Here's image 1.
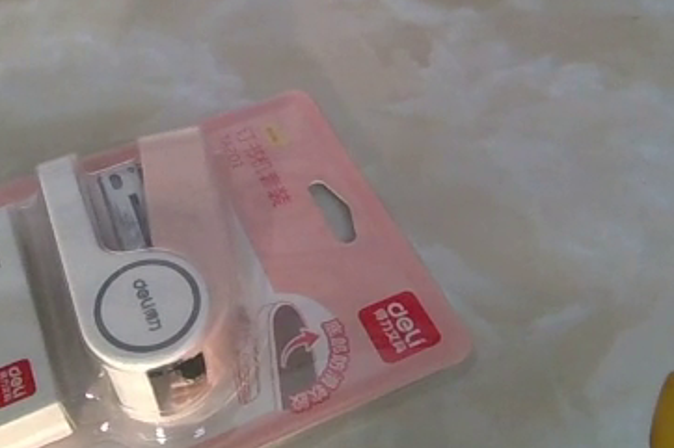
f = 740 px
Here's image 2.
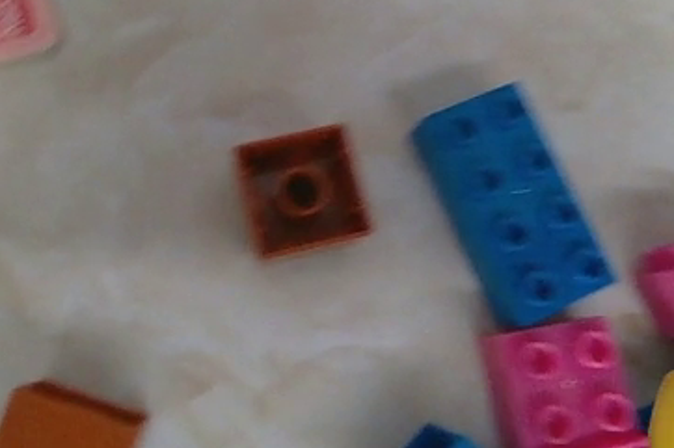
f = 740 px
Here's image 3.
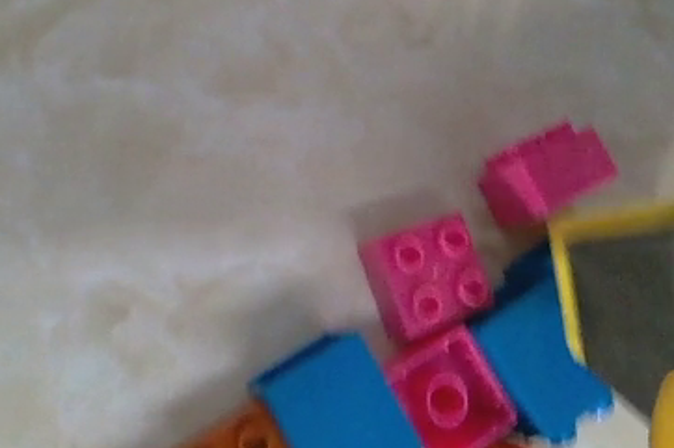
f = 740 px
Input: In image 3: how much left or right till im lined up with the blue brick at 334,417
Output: Should be 1.3 centimeters right.
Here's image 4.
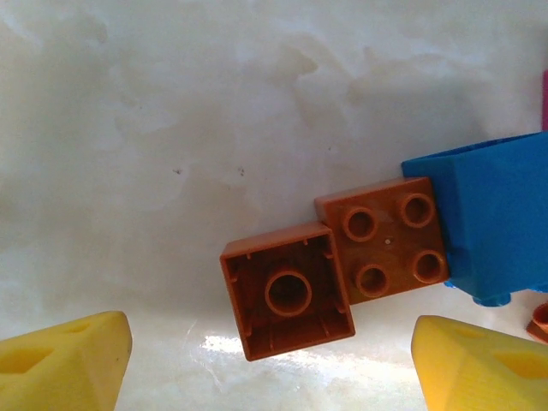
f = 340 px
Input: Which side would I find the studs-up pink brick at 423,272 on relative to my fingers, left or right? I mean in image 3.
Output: I'd say right.
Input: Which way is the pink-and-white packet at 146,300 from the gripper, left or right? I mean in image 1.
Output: I'd say left.
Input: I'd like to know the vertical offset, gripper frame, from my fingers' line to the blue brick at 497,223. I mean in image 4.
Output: Approximately 3.2 centimeters up.
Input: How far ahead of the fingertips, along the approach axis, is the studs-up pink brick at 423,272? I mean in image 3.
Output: The studs-up pink brick at 423,272 is 11.8 centimeters ahead.
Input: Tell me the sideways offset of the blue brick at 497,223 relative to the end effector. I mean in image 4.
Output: Around 5.7 centimeters right.
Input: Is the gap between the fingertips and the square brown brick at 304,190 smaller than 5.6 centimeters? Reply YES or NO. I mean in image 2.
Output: NO
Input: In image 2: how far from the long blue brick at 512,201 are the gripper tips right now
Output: 12.8 centimeters, roughly.
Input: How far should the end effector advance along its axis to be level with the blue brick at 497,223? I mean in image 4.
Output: It's 0.5 centimeters.
